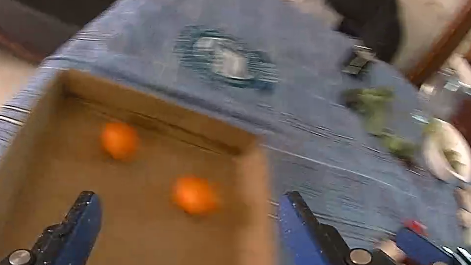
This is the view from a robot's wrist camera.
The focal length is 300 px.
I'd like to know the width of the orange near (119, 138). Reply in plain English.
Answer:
3.2 cm, roughly.
